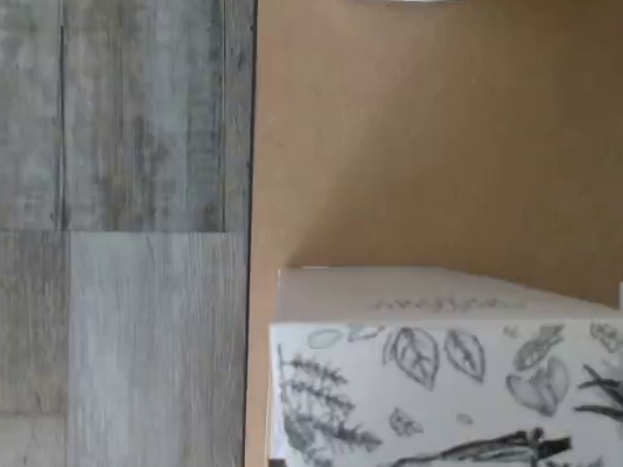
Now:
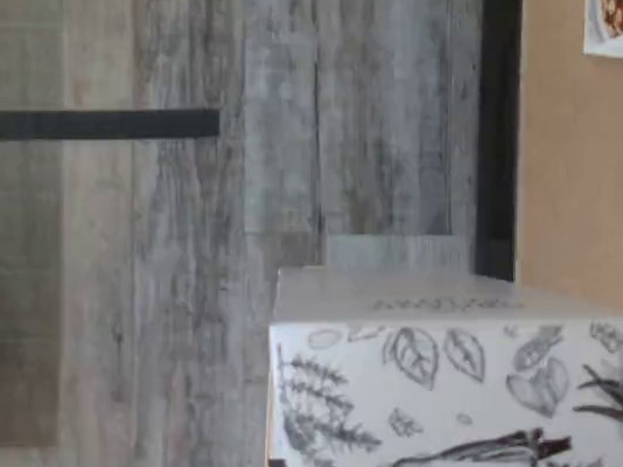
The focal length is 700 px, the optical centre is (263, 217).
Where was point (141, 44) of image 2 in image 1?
out of view
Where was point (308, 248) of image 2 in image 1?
[49, 247]
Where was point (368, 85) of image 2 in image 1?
[124, 51]
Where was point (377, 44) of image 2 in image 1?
[135, 3]
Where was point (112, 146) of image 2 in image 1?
out of view
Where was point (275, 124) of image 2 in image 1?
[12, 97]
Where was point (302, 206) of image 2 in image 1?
[42, 196]
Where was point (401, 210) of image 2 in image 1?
[165, 202]
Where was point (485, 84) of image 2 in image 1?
hidden
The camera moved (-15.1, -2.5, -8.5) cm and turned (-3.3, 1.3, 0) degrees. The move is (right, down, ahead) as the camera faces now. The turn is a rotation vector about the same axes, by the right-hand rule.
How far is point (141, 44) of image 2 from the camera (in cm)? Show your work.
In image 1: out of view, so can't triangulate
Estimated depth: about 45.6 cm
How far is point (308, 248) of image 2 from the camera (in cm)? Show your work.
In image 1: (49, 247)
Lens distortion: small
With the camera's turn undone = (49, 247) rotated by (3.3, -1.3, 0) degrees = (32, 207)
Disparity in x = 32 - 308 = -276 px
Pixels from centre = 32 - 263 = -231 px
Depth = (focal length * move right - pixels from centre * move ahead) / disparity = (700 * (-15.1) - (-231) * (-8.5)) / (-276) = (-10570 - 1963.5) / (-276) = -12533.5 / (-276) = 45.4 cm
